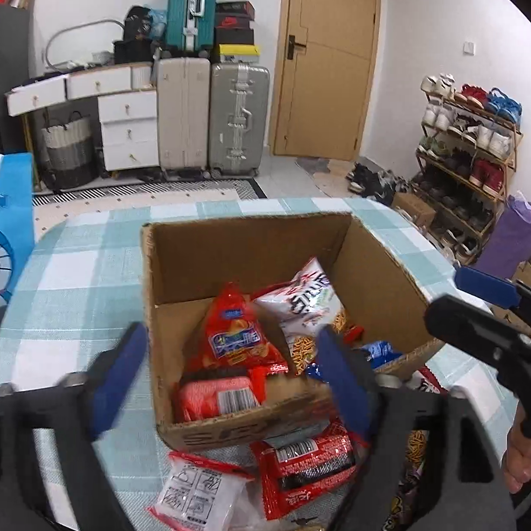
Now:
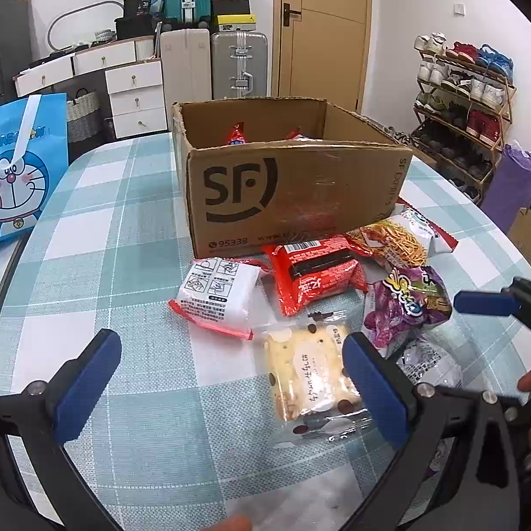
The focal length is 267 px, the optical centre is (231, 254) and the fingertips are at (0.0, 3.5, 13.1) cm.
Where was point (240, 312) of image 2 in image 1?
out of view
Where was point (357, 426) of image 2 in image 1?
out of view
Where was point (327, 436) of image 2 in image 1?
out of view
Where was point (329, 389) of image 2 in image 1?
out of view
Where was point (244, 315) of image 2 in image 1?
out of view
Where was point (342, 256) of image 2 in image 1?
[338, 464]
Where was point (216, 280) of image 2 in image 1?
[195, 499]
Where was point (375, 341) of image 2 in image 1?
out of view
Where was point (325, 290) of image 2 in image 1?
[314, 498]
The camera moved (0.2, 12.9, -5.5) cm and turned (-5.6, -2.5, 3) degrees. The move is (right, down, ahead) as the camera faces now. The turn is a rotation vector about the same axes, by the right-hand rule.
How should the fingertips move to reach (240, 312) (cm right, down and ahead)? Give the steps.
In image 1: out of view, so can't triangulate
Depth ~ 16.6 cm
Right of the camera = (x - centre x) * depth / focal length = (240 - 231) * 16.6 / 267 = 0.6 cm
Down from the camera = (y - centre y) * depth / focal length = (312 - 254) * 16.6 / 267 = 3.6 cm
Offset = (right, down, depth) - fingertips = (0.6, 3.6, 16.6) - (0.0, 3.5, 13.1) = (0.6, 0.1, 3.5) cm
If I closed now, would that point be between the fingertips? no
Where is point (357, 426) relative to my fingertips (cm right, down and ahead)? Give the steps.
In image 1: out of view, so can't triangulate
Depth ~ 11.9 cm
Right of the camera ~ 7.4 cm
Down from the camera ~ 10.1 cm
Offset = (right, down, depth) - fingertips = (7.4, 10.1, 11.9) - (0.0, 3.5, 13.1) = (7.4, 6.6, -1.2) cm
If I closed now, would that point be between the fingertips? no
